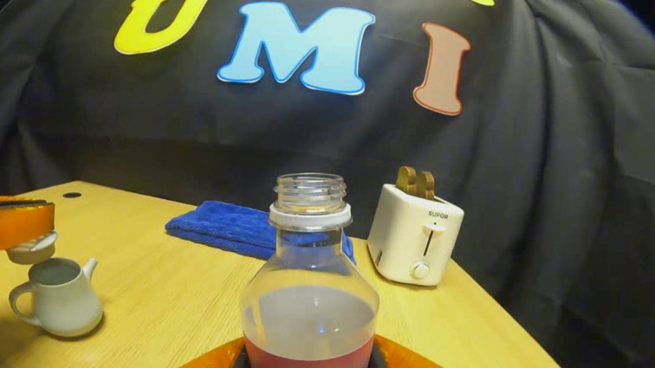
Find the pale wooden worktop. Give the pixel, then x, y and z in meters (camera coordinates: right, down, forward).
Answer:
(165,310), at (-0.171, 0.146, 0.230)

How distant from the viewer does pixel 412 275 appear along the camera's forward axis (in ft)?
1.328

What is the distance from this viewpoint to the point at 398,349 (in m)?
0.109

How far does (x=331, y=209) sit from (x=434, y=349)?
10.89 inches

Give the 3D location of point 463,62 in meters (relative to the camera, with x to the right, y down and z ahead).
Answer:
(0.351, -0.366, 0.594)

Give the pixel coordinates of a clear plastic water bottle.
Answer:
(310,319)

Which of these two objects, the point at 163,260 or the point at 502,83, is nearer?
the point at 163,260

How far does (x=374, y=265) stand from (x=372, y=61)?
0.496 meters

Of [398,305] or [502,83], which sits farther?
[502,83]

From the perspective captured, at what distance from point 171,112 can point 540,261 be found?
97.8 centimetres

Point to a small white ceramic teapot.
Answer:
(58, 297)

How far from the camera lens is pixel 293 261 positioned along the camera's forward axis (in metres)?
0.100

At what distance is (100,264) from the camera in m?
0.271

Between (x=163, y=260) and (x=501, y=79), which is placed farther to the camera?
(x=501, y=79)

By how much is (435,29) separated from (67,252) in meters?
0.938

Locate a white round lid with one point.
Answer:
(32,249)

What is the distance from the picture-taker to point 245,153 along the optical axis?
0.592 metres

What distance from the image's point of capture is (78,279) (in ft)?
0.487

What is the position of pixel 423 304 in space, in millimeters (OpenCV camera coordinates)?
(145, 194, 357)

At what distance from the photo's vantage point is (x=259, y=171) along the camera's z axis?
597 mm

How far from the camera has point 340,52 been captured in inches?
22.72
